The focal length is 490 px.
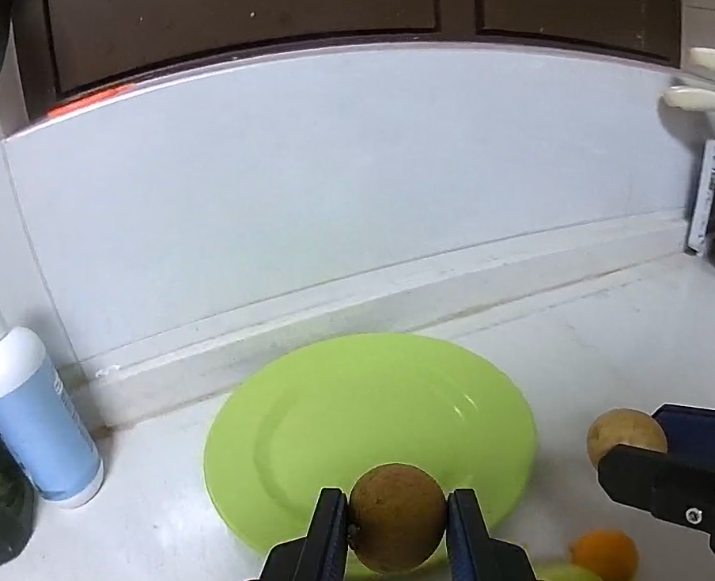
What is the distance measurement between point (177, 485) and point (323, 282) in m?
0.198

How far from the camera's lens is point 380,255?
0.415m

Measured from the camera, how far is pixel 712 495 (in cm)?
8.8

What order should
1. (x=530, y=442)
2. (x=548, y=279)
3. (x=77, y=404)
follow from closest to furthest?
(x=530, y=442)
(x=77, y=404)
(x=548, y=279)

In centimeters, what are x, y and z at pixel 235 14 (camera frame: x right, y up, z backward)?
(-10.2, 23.1, -34.7)

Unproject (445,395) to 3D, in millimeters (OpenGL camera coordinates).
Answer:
(64, -75, -340)

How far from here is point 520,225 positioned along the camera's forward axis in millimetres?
458

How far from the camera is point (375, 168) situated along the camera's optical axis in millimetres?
380

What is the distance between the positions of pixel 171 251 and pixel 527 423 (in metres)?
0.279

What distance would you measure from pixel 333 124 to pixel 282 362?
18.7cm

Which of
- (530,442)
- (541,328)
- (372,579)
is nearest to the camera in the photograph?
(372,579)

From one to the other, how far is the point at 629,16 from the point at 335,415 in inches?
22.78

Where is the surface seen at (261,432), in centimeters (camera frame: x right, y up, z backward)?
(-6.8, -9.7, -32.5)

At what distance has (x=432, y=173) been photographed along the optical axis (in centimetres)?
40.0

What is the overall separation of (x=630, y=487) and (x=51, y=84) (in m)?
0.439

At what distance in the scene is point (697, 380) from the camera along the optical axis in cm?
33.8

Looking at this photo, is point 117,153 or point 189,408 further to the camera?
point 189,408

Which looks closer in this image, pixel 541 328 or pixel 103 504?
pixel 103 504

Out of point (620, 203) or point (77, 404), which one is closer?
point (77, 404)

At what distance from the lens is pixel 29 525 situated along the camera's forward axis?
266 millimetres

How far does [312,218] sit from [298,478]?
0.638 ft

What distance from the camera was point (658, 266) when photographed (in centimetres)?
52.8

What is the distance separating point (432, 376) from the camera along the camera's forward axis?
35.9 cm
